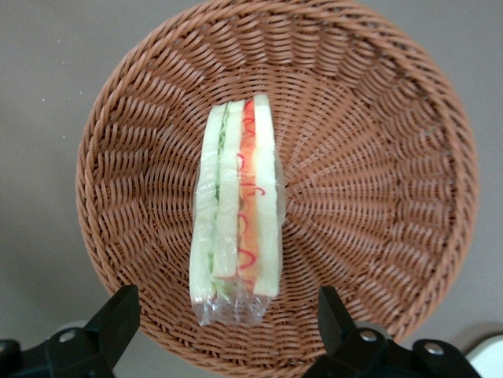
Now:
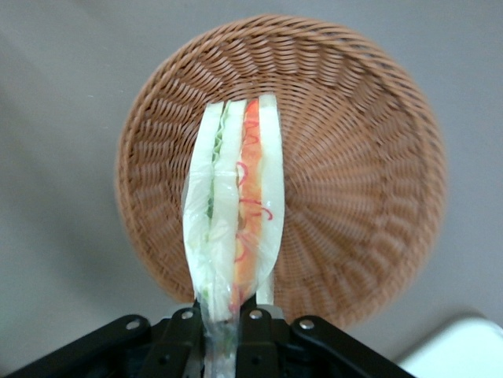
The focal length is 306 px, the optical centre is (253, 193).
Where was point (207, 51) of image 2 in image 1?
[184, 36]
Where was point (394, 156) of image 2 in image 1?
[410, 153]
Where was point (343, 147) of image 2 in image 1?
[349, 146]
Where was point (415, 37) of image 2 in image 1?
[420, 19]
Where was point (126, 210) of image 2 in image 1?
[91, 237]
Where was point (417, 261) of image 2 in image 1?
[447, 274]
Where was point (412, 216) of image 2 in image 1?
[435, 221]
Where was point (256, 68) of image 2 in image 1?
[244, 57]
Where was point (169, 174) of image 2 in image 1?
[144, 189]
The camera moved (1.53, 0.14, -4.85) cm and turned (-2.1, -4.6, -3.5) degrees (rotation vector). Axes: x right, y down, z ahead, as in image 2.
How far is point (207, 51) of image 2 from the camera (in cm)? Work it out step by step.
Match in image 1: (184, 36)
Lens distortion: small
Without the rotation = (184, 36) rotated by (2.1, 4.6, 3.5) degrees = (218, 21)
Shift in y = 21 − 51 = -30 px
Pixels from centre = 21 − 193 = -172 px
Depth = (focal length × move down − pixels from centre × move ahead) ÷ shift = (306 × 0.14 − (-172) × (-4.85)) ÷ (-30) = (42.84 − 834.2) ÷ (-30) = -791.36 ÷ (-30) = 26.4 cm
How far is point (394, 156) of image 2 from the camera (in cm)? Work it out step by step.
Match in image 1: (410, 153)
Lens distortion: small
Without the rotation = (410, 153) rotated by (2.1, 4.6, 3.5) degrees = (446, 150)
Shift in x = 446 − 394 = 52 px
Pixels from centre = 446 − 253 = 193 px
Depth = (focal length × move right − pixels from centre × move ahead) ÷ shift = (306 × 1.53 − 193 × (-4.85)) ÷ 52 = (468.18 − (-936.05)) ÷ 52 = 1404.23 ÷ 52 = 27.0 cm
